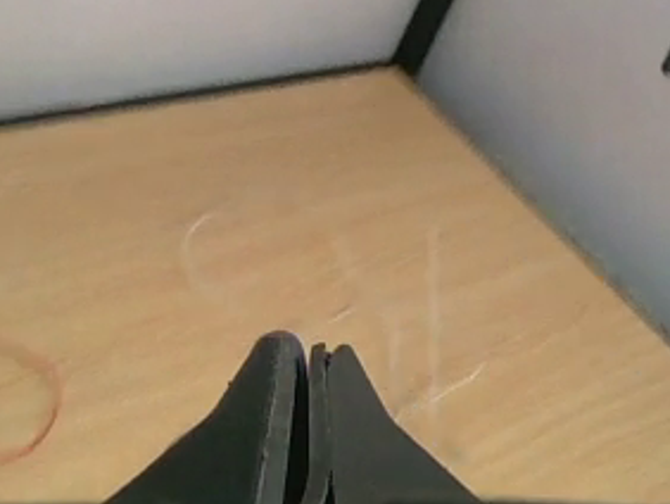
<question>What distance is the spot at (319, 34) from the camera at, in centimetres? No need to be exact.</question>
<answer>103 centimetres</answer>
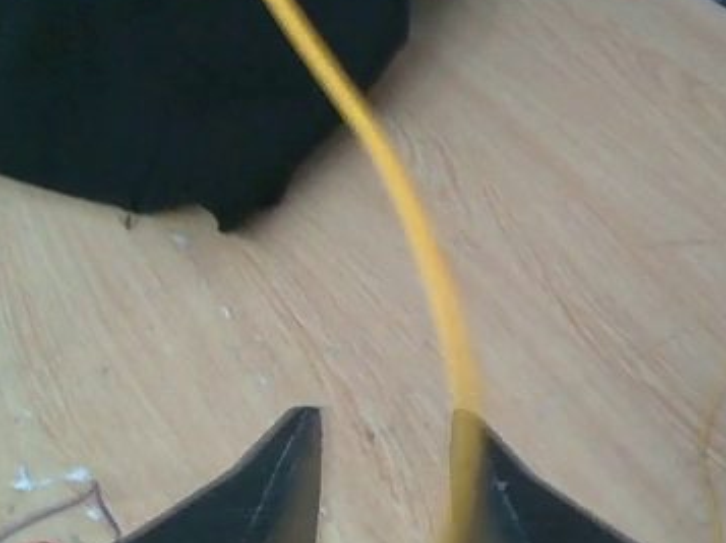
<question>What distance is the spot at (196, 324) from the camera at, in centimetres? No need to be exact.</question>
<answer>44 centimetres</answer>
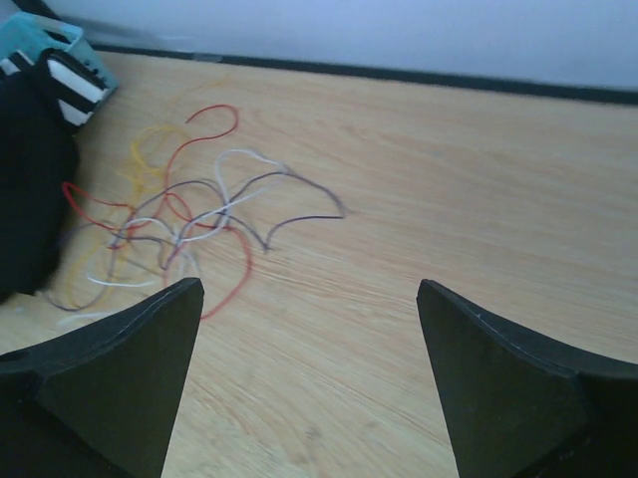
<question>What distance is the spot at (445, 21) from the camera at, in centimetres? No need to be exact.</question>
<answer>38 centimetres</answer>
